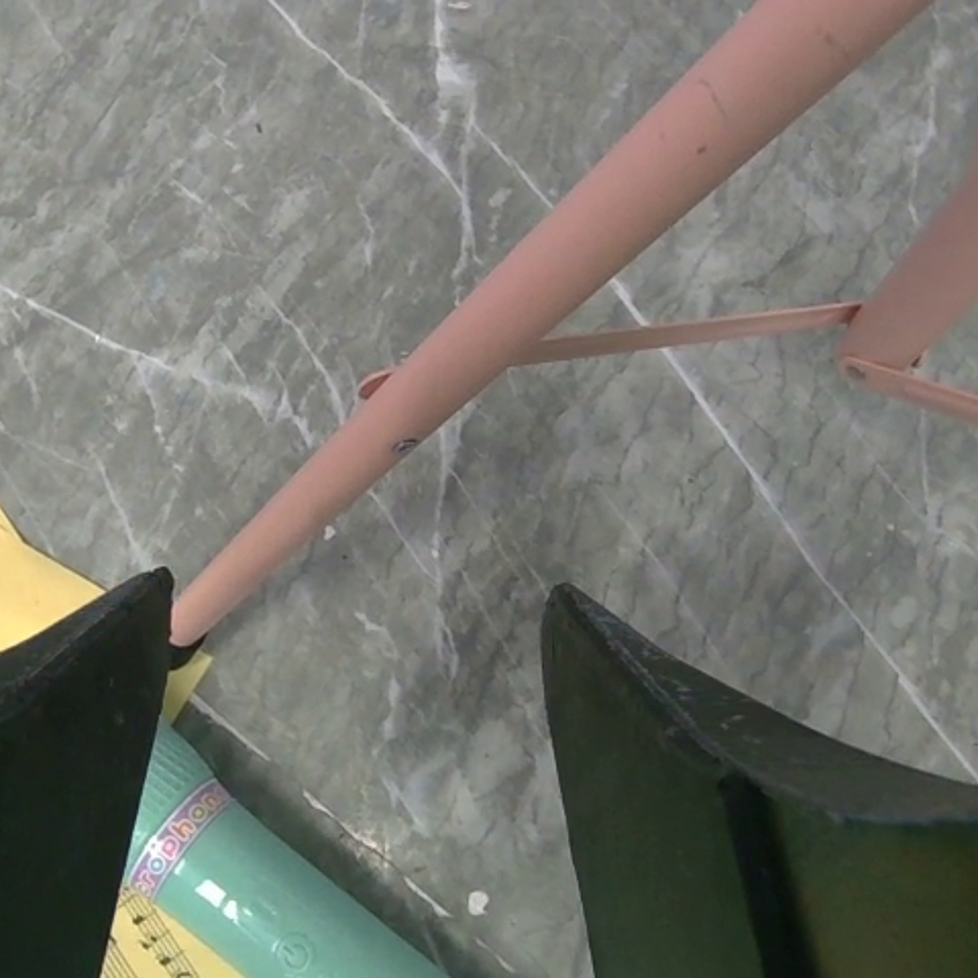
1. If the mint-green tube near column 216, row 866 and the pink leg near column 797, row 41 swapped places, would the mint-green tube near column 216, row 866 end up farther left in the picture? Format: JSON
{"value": "no"}
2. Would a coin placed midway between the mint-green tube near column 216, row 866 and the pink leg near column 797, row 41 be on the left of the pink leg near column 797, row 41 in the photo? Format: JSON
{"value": "yes"}
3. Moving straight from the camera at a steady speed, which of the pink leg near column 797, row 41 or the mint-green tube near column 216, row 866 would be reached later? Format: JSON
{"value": "the mint-green tube"}
